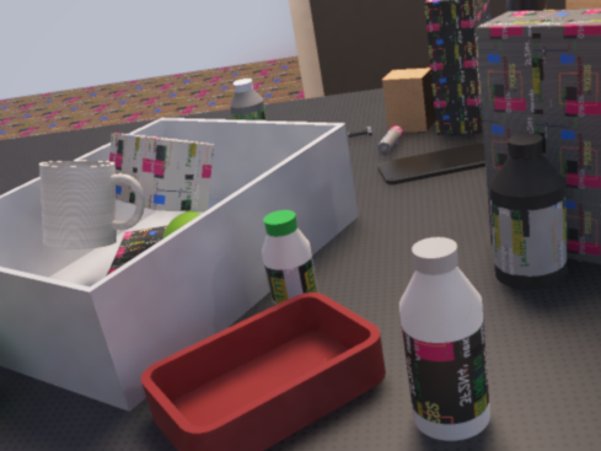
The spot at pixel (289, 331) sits 69 centimetres from the camera.
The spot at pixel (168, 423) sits 57 centimetres from the camera.
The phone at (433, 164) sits 102 centimetres from the camera.
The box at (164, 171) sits 81 centimetres from the camera.
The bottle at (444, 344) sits 50 centimetres from the camera.
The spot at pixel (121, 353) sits 62 centimetres from the camera.
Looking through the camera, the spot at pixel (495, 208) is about 69 centimetres away.
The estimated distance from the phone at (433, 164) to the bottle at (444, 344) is 55 centimetres.
